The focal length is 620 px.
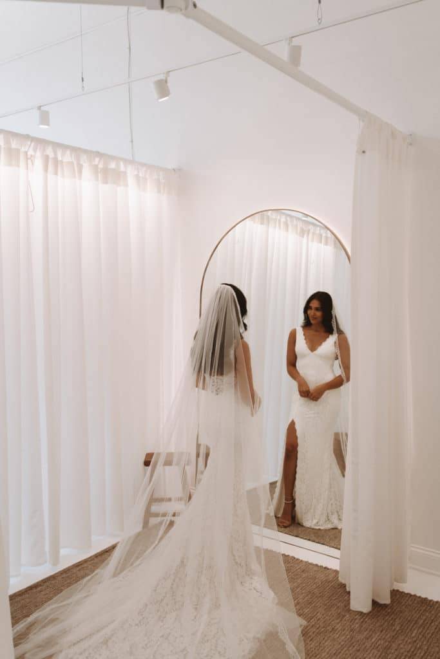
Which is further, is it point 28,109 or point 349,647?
point 28,109

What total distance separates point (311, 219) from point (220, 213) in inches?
30.0

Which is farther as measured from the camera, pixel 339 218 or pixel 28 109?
pixel 28 109

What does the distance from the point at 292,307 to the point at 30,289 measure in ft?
5.02

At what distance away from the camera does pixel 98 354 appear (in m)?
3.74

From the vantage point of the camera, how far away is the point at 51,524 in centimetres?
340

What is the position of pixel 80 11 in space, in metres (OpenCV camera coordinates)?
(-1.04, -2.39, 4.63)

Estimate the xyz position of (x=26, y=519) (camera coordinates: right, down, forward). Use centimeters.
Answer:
(-104, 102, 332)

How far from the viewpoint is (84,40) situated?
4.85m

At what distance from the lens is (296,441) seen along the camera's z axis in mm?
3754

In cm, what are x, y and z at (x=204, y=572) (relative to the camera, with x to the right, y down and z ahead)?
(-7, 107, 272)

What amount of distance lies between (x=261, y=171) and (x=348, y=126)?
646 mm

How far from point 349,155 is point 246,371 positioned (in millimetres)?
1488

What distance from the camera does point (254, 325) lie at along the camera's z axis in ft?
12.8

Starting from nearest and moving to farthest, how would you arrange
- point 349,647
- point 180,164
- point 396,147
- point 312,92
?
point 349,647, point 396,147, point 312,92, point 180,164

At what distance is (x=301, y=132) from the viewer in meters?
3.77

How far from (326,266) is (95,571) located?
2.14 metres

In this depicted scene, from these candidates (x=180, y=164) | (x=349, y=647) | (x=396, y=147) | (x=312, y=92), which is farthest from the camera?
(x=180, y=164)

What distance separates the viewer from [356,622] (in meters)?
2.83

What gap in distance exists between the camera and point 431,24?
323cm

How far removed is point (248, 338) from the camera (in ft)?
12.8

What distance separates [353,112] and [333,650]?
2.39 m

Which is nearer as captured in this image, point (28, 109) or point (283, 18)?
point (283, 18)
